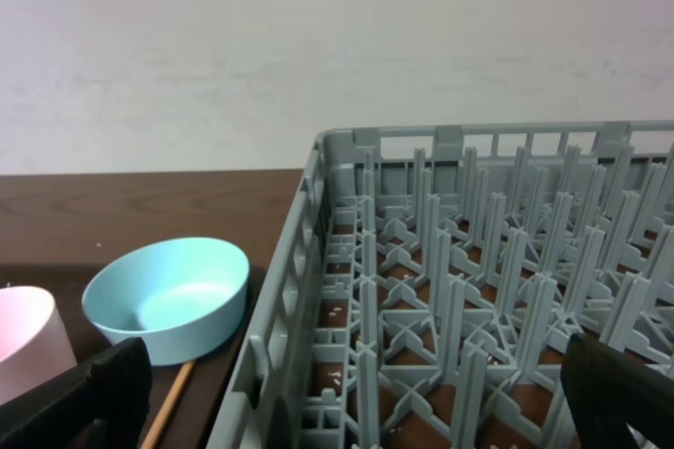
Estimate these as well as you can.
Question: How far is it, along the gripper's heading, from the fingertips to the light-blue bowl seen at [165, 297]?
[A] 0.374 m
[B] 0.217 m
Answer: [B] 0.217 m

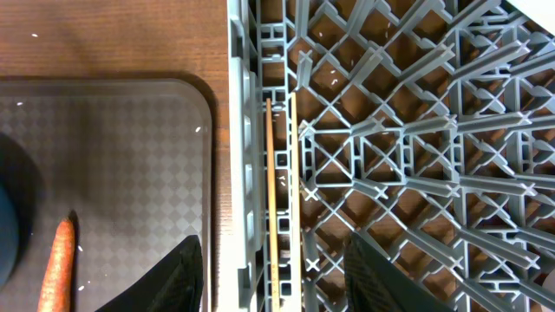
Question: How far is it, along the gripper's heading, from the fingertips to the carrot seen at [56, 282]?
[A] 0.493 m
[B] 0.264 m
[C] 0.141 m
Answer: [C] 0.141 m

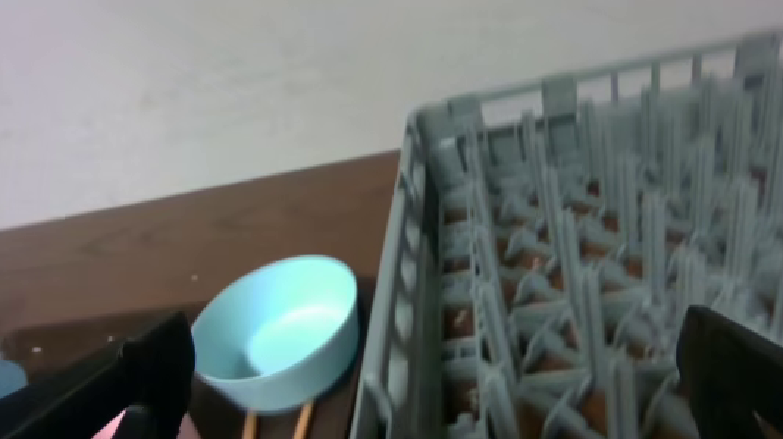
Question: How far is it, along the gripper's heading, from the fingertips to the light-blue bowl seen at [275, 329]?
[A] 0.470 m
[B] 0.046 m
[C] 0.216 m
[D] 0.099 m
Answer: [C] 0.216 m

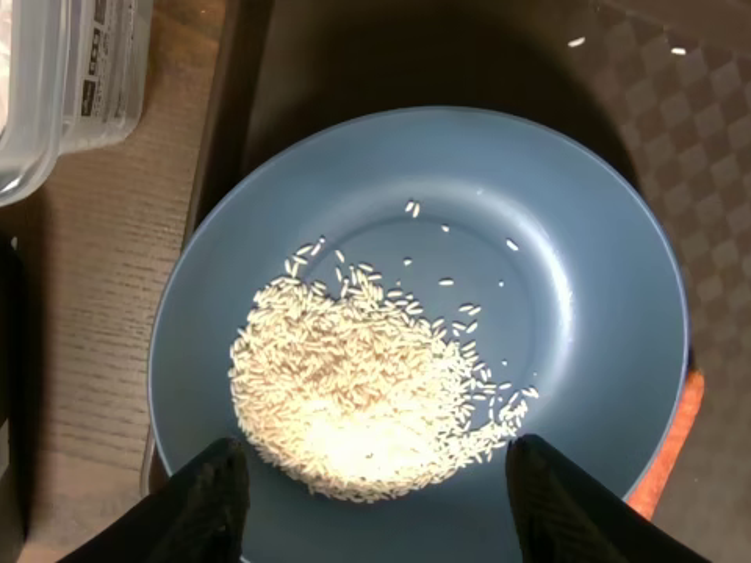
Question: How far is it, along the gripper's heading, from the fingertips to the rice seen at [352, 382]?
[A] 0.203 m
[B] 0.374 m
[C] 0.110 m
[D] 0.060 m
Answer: [C] 0.110 m

